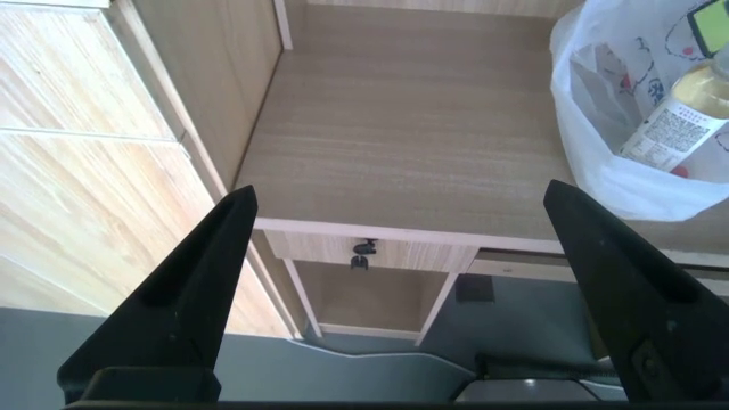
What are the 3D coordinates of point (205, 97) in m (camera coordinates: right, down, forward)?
(-0.154, -0.116, 0.378)

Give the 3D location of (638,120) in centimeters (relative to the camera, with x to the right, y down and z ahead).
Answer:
(38.6, -12.9, 51.8)

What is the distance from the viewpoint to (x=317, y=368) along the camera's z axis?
98.9 centimetres

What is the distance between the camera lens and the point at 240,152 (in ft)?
1.580

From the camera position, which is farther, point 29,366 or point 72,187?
point 29,366

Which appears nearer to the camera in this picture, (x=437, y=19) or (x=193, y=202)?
(x=193, y=202)

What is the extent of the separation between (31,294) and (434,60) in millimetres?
1025

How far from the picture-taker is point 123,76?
0.294 meters

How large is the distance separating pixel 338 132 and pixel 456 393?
2.542 feet

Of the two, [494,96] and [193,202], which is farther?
[494,96]

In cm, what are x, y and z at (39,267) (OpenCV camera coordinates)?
(-58.6, 9.8, 69.6)

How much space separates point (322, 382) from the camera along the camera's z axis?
3.182ft

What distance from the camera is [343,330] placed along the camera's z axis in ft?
3.238

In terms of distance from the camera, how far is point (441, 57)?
0.603 m

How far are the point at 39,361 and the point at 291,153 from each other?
106.1 cm

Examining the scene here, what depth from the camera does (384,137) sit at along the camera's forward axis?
0.506 metres

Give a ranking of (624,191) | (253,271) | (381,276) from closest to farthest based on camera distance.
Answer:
1. (624,191)
2. (253,271)
3. (381,276)

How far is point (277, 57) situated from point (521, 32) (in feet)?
1.367

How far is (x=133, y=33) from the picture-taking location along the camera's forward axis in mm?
277

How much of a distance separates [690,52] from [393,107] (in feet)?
1.209

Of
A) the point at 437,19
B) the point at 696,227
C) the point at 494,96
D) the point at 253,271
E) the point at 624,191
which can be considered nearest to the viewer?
the point at 624,191

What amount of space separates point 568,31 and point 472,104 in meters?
0.144

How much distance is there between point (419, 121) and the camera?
0.524m
